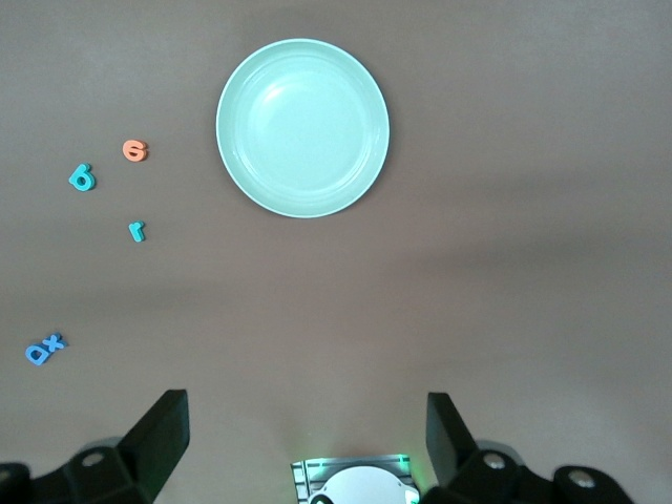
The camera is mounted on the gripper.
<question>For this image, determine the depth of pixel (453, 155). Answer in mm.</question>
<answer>Roughly 498 mm.</answer>
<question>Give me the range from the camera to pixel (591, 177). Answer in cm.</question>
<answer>Roughly 50.6 cm.</answer>
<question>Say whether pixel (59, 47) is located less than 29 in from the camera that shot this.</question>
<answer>Yes.</answer>
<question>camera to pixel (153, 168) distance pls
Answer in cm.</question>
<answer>Roughly 50.5 cm.</answer>
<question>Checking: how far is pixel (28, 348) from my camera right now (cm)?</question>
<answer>Roughly 59.2 cm.</answer>
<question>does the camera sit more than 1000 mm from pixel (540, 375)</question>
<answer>No.</answer>
